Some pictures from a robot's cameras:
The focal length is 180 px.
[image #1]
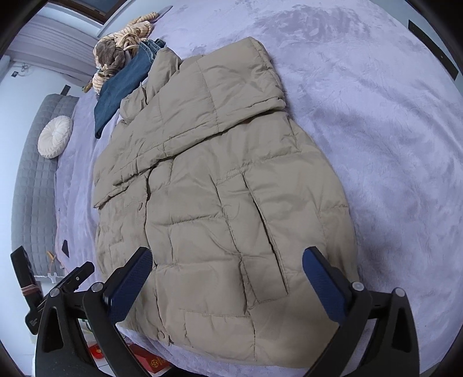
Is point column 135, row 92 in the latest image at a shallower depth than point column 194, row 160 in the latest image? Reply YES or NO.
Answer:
NO
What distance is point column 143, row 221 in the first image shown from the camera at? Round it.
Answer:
11in
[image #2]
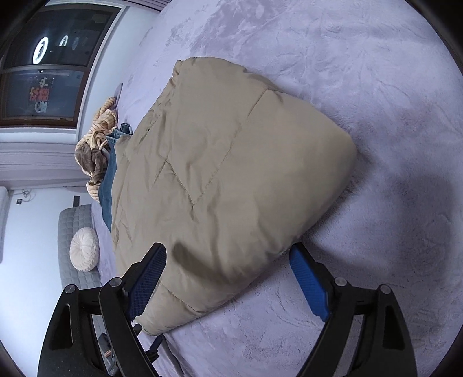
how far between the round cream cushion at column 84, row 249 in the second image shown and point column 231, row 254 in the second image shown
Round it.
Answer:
59in
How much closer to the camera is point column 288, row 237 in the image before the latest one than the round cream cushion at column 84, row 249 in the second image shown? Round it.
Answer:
34in
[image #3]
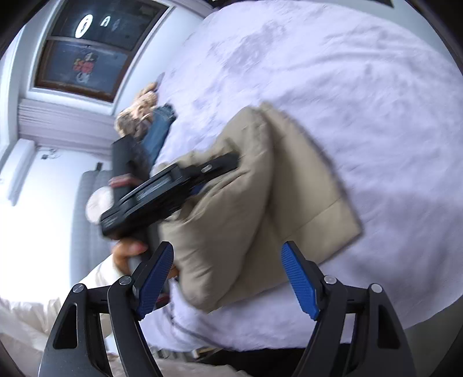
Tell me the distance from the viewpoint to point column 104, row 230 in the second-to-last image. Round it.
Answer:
31in
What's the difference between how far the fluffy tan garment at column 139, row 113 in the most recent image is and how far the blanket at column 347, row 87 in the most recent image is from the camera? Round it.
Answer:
29in
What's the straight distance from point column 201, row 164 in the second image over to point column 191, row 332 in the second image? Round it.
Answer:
10in
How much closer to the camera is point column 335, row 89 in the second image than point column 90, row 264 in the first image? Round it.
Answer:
4in
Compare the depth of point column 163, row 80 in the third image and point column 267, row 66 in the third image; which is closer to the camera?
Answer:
Point column 267, row 66 in the third image
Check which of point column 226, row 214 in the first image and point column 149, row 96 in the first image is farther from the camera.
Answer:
Point column 149, row 96 in the first image
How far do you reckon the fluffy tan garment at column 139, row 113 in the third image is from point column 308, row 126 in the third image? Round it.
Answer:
40in
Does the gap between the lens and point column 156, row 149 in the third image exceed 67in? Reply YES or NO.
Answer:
NO
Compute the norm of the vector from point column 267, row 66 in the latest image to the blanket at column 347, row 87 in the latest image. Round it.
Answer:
9in
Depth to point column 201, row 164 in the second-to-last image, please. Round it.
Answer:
5in
